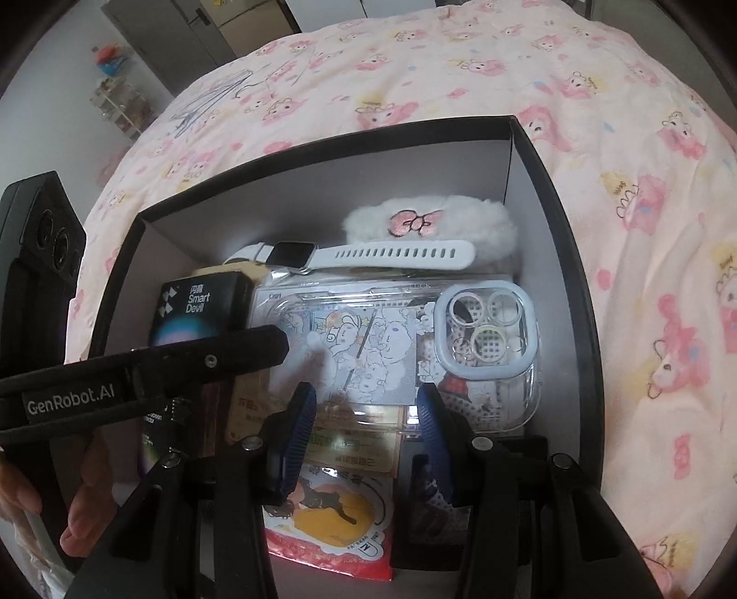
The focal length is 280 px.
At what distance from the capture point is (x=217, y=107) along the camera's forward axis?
0.50 m

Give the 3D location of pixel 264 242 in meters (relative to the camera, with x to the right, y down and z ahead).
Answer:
(-0.082, -0.060, 0.220)

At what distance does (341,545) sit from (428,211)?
18.9 centimetres

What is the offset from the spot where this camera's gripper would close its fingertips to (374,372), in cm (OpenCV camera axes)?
(0.4, -0.8, 0.9)

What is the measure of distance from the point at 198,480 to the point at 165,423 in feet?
0.50

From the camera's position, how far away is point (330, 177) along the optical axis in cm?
15.4

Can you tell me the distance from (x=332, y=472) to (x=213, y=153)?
1.614ft

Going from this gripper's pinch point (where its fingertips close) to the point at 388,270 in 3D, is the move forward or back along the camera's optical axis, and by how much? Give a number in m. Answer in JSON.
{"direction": "forward", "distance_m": 0.027}

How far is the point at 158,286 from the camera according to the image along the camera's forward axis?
8.39 inches

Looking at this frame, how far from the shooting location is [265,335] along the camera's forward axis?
118mm

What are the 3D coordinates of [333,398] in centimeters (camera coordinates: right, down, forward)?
(-1.6, 4.2, 14.1)

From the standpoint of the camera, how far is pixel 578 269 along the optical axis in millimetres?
74

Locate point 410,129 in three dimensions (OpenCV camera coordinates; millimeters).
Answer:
(23, -94, 121)

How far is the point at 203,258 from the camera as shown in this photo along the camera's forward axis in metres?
0.25

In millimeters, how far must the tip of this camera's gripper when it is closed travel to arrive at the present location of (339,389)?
18

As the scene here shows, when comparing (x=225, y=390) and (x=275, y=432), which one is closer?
(x=275, y=432)

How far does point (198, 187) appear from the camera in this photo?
159mm

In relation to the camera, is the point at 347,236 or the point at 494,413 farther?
the point at 347,236

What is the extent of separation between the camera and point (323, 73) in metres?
0.38

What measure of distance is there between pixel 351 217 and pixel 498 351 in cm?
11.9

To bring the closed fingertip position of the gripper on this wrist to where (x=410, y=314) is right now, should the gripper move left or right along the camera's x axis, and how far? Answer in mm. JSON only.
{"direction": "right", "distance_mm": 22}

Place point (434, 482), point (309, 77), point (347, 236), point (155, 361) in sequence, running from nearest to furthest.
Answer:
point (155, 361) → point (434, 482) → point (347, 236) → point (309, 77)

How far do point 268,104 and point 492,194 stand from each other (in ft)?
1.52

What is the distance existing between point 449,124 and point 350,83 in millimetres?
342

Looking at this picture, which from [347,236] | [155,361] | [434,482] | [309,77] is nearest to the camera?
[155,361]

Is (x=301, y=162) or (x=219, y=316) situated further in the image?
(x=219, y=316)

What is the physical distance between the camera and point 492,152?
0.12 meters
